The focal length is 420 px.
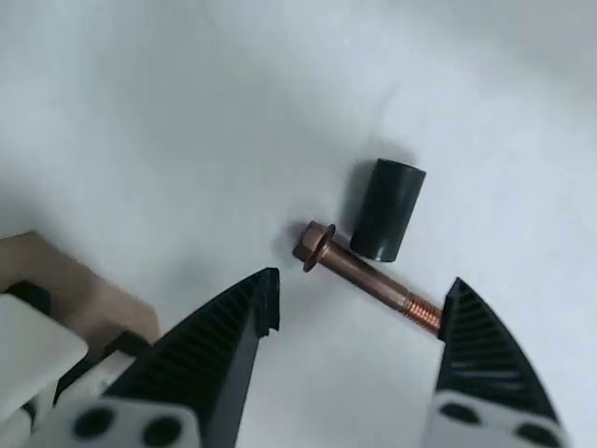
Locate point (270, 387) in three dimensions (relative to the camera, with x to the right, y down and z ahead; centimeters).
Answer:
(-1.5, 6.8, 17.5)

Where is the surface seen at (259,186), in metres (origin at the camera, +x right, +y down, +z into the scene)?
(-0.018, -0.014, 0.158)

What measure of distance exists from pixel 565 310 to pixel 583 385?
3.2 centimetres

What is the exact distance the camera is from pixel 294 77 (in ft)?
0.49

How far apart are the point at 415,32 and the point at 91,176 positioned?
0.13 m

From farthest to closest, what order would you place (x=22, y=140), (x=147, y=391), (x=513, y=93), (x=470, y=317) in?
(x=22, y=140)
(x=513, y=93)
(x=470, y=317)
(x=147, y=391)

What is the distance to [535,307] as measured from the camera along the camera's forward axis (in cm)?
15.4

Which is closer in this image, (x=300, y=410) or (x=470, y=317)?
(x=470, y=317)

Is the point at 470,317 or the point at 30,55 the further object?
the point at 30,55

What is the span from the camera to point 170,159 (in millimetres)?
161

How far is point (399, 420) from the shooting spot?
0.559ft

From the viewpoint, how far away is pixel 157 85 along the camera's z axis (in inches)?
6.14

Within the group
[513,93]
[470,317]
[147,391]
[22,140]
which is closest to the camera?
[147,391]

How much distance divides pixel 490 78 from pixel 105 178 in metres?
0.14

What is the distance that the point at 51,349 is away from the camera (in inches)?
5.68

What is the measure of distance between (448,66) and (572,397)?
0.13 meters

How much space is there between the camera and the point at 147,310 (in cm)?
17.5

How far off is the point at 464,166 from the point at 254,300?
0.283ft

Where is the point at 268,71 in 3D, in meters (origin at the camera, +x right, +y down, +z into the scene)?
(-0.014, -0.054, 0.150)

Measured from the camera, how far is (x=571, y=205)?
5.73 inches

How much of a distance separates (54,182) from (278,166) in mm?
91

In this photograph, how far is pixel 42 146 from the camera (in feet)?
0.55

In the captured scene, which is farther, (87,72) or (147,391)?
(87,72)
